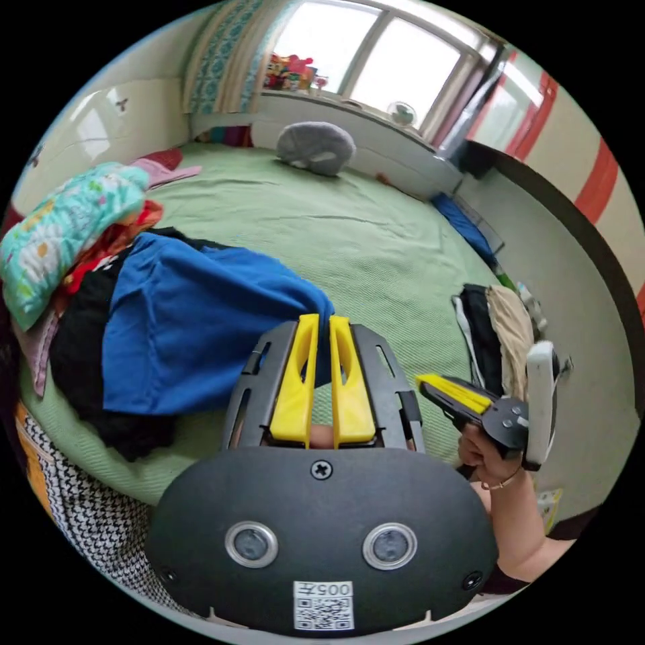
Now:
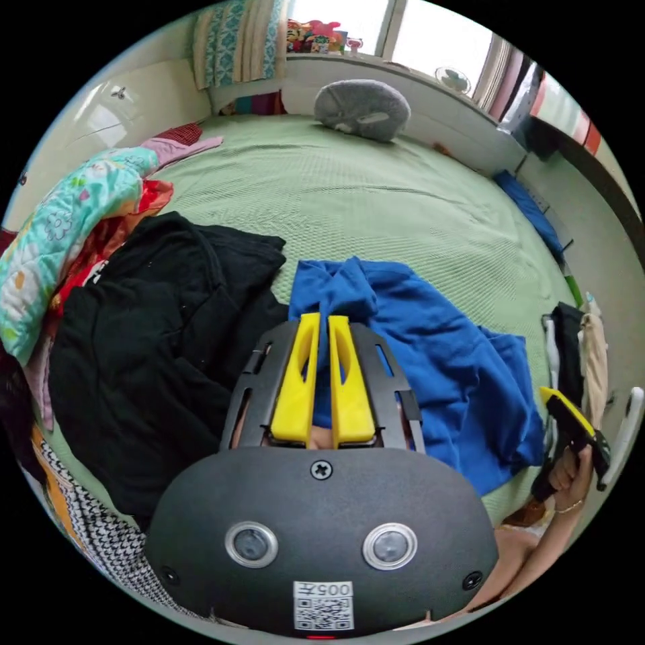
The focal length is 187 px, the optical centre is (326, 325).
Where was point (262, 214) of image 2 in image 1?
[234, 235]
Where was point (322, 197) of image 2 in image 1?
[275, 225]
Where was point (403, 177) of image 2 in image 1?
[339, 207]
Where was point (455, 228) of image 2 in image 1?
[373, 242]
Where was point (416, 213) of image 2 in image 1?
[342, 234]
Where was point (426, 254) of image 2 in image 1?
[343, 259]
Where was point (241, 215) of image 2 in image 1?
[220, 234]
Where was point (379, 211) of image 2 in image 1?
[313, 234]
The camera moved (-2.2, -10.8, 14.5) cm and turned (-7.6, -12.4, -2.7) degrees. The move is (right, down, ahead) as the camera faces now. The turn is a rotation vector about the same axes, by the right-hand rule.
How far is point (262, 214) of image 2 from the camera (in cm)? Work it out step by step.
Match in image 1: (234, 235)
Lens distortion: too large to triangulate
Depth by eye ≈ 28.8 cm
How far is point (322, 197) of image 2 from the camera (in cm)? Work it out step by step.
Match in image 1: (275, 225)
Lens distortion: too large to triangulate
Depth by eye ≈ 32.4 cm
